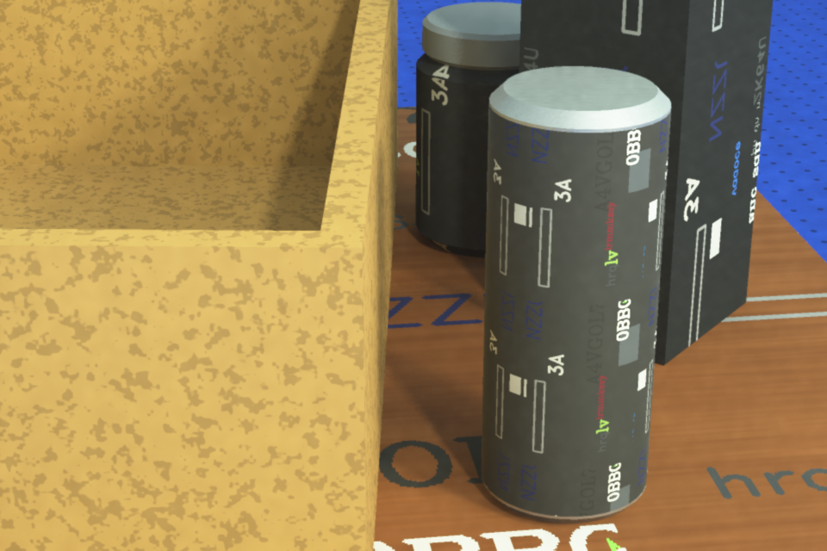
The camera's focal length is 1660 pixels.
Input: How far off is the can @ 572,289 from the spot at 143,270? I need it in cm. Number only.
Output: 13.3
Input: The can @ 572,289 farther than the spot at 143,270 by? I need it in cm. Number only.
Output: 6.9
Input: Please tell me the depth of the spot at 70,516 as seen from the camera. I need it in cm. Number only.
Output: 43.9
Input: how far the spot at 537,70 from the spot at 630,266
I need it in cm. Number only.
Output: 6.7
Input: distance camera the spot at 342,291
I need it in cm. Number only.
Output: 41.3
